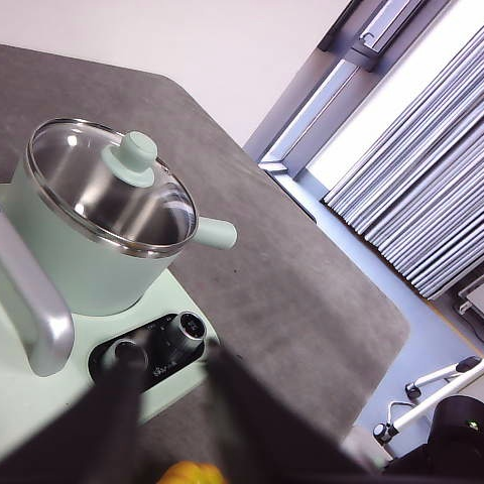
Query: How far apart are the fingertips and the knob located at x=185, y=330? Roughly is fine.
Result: 29cm
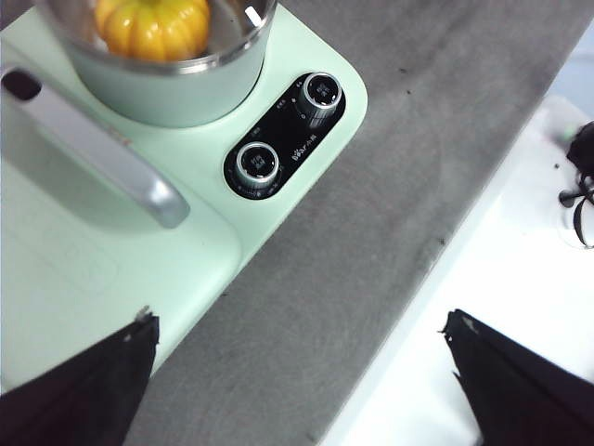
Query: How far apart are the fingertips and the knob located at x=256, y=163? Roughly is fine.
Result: 22cm
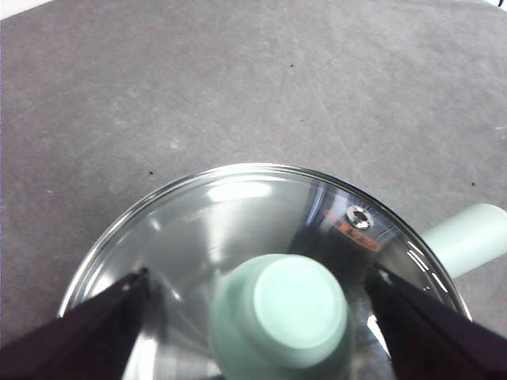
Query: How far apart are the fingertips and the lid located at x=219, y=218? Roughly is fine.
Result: 4cm
